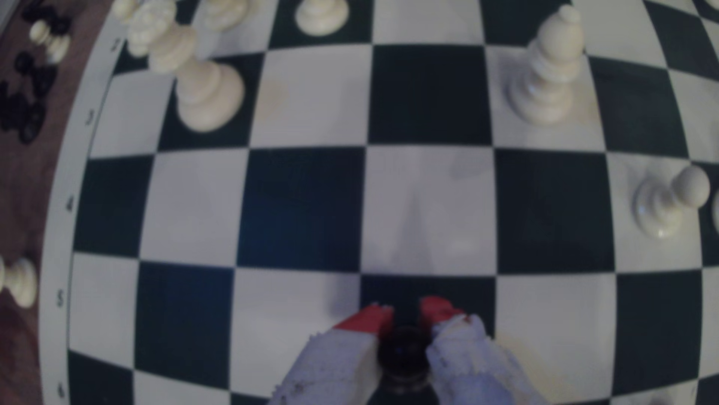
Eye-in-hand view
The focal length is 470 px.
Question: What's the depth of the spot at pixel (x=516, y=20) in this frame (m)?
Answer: 0.144 m

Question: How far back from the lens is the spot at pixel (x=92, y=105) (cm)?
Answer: 15.6 cm

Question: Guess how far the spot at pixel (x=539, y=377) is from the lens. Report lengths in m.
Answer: 0.113 m

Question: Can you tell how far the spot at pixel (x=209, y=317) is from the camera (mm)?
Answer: 127 mm

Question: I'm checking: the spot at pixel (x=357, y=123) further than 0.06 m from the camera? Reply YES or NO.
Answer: YES

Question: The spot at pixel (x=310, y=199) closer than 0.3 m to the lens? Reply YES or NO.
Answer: YES

